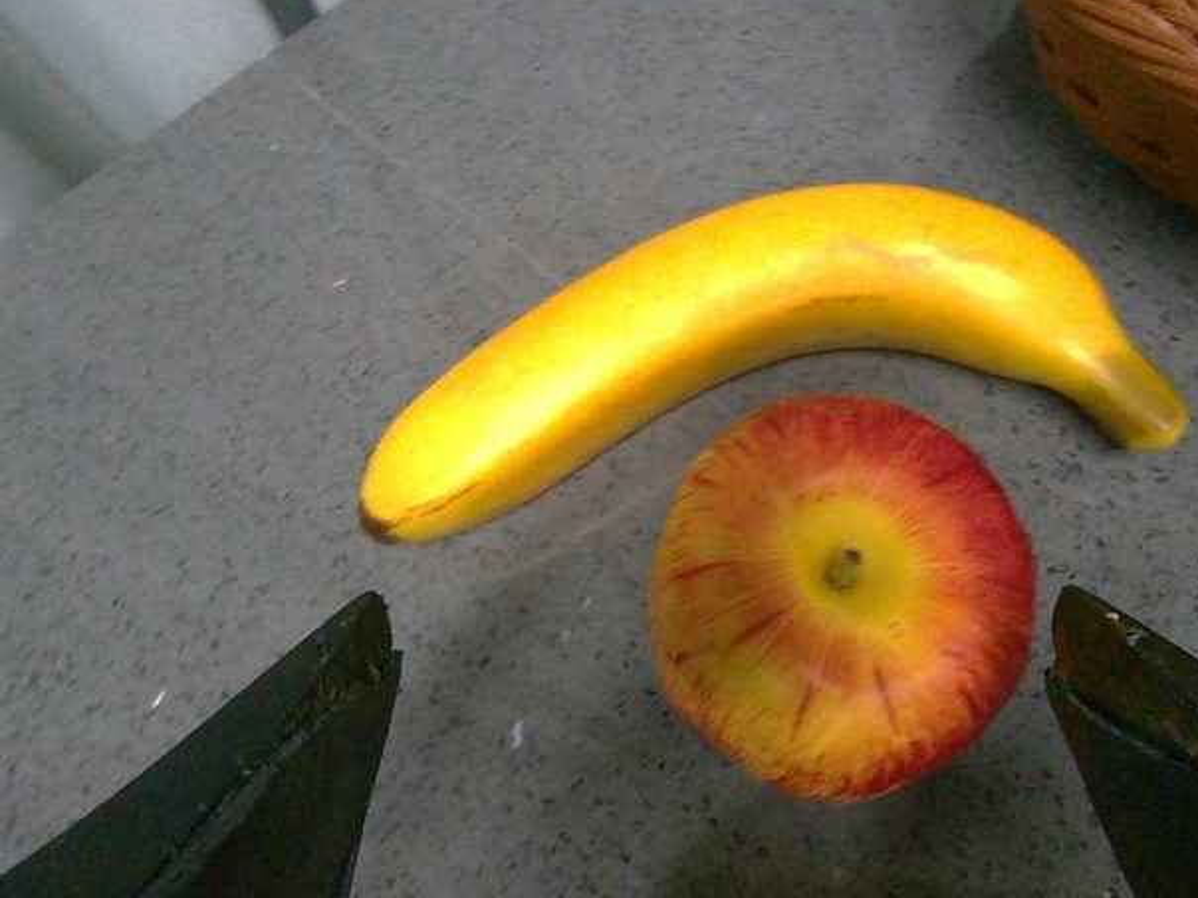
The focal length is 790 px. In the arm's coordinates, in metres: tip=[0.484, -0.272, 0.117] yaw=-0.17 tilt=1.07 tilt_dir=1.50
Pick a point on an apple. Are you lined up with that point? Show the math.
Apple: pixel (841, 591)
Where the gripper would land if lowered vertically: (714, 652)
Offset right in the picture: about 0.021 m
Offset up in the picture: about 0.010 m
Picture right, in the arm's axes = (cos(yaw), sin(yaw)) = (cos(-0.17), sin(-0.17)) = (0.986, -0.169)
Picture up, in the arm's axes = (-sin(yaw), cos(yaw)) = (0.169, 0.986)
Move = offset right * picture right + offset up * picture up = 0.021 * (0.986, -0.169) + 0.010 * (0.169, 0.986) = (0.022, 0.006) m
Goal = tip + move = (0.484, -0.272) + (0.022, 0.006) = (0.506, -0.266) m
Length of the move = sqrt(0.022^2 + 0.006^2) = 0.023 m
Lined up (within 0.02 m)? 0.023 >= 0.02, so no
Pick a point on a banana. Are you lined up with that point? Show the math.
Banana: pixel (754, 334)
Where the gripper would land if lowered vertically: (714, 652)
Offset right in the picture: about 0.011 m
Offset up in the picture: about 0.085 m
Picture right, in the arm's axes = (cos(yaw), sin(yaw)) = (cos(-0.17), sin(-0.17)) = (0.986, -0.169)
Picture up, in the arm's axes = (-sin(yaw), cos(yaw)) = (0.169, 0.986)
Move = offset right * picture right + offset up * picture up = 0.011 * (0.986, -0.169) + 0.085 * (0.169, 0.986) = (0.025, 0.082) m
Goal = tip + move = (0.484, -0.272) + (0.025, 0.082) = (0.509, -0.190) m
Length of the move = sqrt(0.025^2 + 0.082^2) = 0.086 m
Lined up (within 0.02 m)? 0.086 >= 0.02, so no
